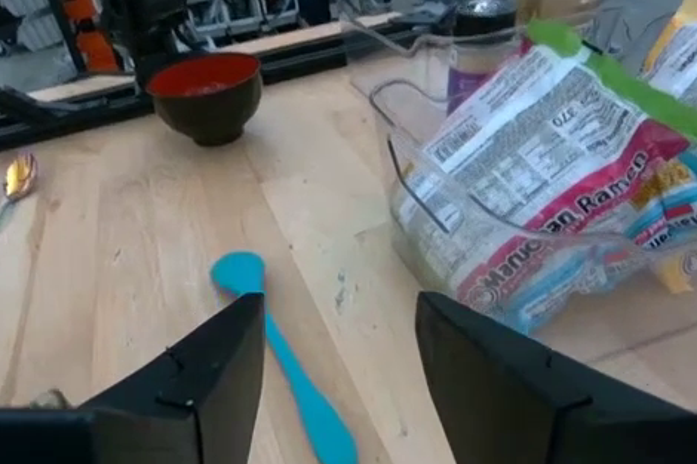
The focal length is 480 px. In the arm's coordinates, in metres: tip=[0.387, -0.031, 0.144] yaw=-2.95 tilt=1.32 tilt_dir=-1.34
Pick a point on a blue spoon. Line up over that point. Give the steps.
Blue spoon: at (288, 366)
Going straight down, the gripper lands: below the picture
Offset right in the picture: about -0.035 m
Offset up in the picture: about 0.090 m
Picture right, in the arm's axes = (cos(yaw), sin(yaw)) = (cos(-2.95), sin(-2.95)) = (-0.982, -0.190)
Picture up, in the arm's axes = (-sin(yaw), cos(yaw)) = (0.190, -0.982)
Move = offset right * picture right + offset up * picture up = -0.035 * (-0.982, -0.190) + 0.090 * (0.190, -0.982) = (0.051, -0.082) m
Target = tip + move = (0.387, -0.031) + (0.051, -0.082) = (0.438, -0.113) m
Length of the move = sqrt(0.051^2 + (-0.082)^2) = 0.097 m
Lined up to begin with (within 0.02 m)? 0.097 >= 0.02, so no
